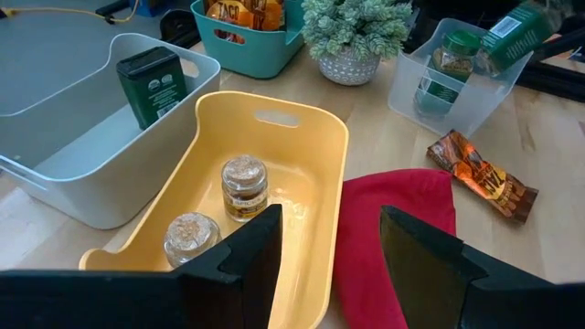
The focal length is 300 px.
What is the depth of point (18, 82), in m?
1.712
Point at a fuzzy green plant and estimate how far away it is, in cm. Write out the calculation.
Pixel: (360, 24)
Opposite edges: (303, 30), (407, 30)
Size in pixels = 407 - 303 = 104 px
Real size ≈ 14.0 cm
Distance from the camera = focal length * real size / size in pixels = 300 * 14.0 / 104 = 40.4 cm
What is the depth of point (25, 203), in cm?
27.4
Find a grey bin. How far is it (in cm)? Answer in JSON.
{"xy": [102, 175], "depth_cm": 21.4}
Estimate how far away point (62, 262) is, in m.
0.243
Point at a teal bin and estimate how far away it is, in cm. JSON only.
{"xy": [257, 58], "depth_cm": 41.2}
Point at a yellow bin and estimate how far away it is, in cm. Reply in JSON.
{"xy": [291, 133], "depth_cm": 29.9}
